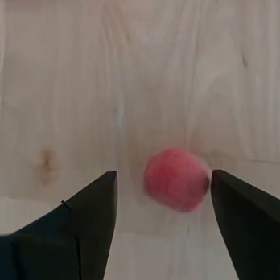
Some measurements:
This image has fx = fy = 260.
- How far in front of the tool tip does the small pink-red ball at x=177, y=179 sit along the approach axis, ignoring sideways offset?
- 0.010 m
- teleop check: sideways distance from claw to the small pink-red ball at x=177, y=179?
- right: 0.007 m
